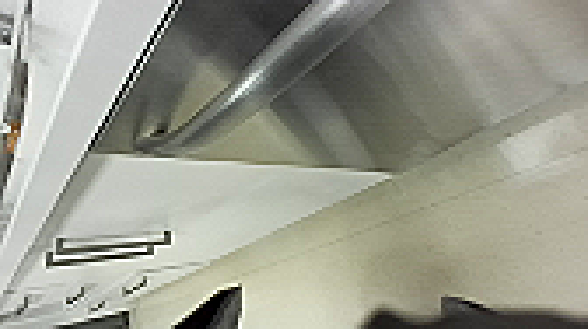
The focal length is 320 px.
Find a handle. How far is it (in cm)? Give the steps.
Pixel: (264, 78)
Opposite edges: (252, 63), (276, 93)
Size in pixels = √((276 - 252)² + (93 - 63)²) = 38 px
Physical size ≈ 2.4 cm
Depth = focal length · physical size / size in pixels = 320 · 2.4 / 38 = 20.2 cm
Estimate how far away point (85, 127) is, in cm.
28.6
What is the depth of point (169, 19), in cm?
21.2
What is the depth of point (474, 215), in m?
0.804
